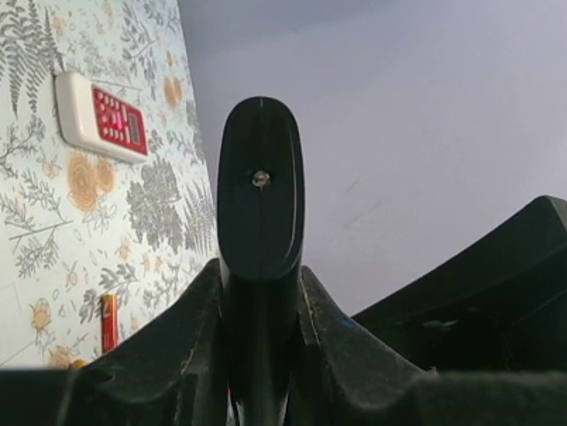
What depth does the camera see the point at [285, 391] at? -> ~11.4 centimeters
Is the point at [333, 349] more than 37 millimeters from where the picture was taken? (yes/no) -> yes
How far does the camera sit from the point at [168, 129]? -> ~64.2 centimeters
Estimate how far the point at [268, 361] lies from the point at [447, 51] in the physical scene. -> ~75.3 centimeters
